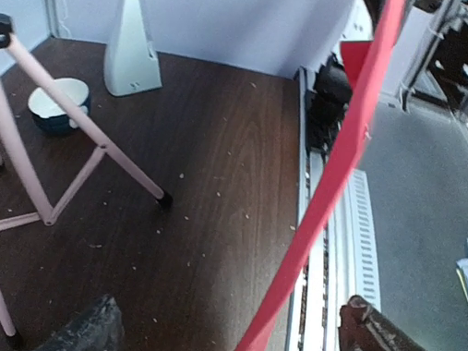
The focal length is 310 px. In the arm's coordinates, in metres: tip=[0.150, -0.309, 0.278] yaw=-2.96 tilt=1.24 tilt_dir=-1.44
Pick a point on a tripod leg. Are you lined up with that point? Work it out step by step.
Tripod leg: pixel (28, 62)
Going straight down, the gripper lands: below the image
Offset right in the image ≈ -0.166 m
Offset up in the image ≈ 0.174 m
Image right, in the arm's axes = (cos(yaw), sin(yaw)) = (cos(-2.96), sin(-2.96)) = (-0.984, -0.181)
Image up, in the arm's axes = (-sin(yaw), cos(yaw)) = (0.181, -0.984)
Move = offset right * image right + offset up * image up = -0.166 * (-0.984, -0.181) + 0.174 * (0.181, -0.984) = (0.195, -0.141) m
Goal = tip + move = (0.150, -0.309) + (0.195, -0.141) = (0.345, -0.450) m
Length of the move = sqrt(0.195^2 + (-0.141)^2) = 0.241 m
Lined up (within 0.02 m)? 0.241 >= 0.02, so no
